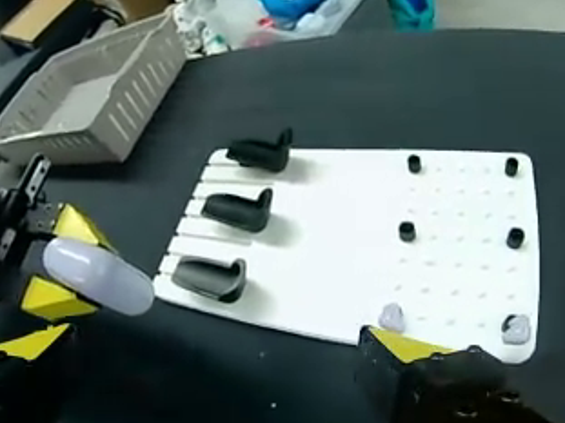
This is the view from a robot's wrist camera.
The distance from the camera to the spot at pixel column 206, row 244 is thirty-three centimetres.
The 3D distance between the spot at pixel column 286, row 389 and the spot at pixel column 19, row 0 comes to two hundred fifteen centimetres.
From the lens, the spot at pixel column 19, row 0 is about one hundred forty-one centimetres away.
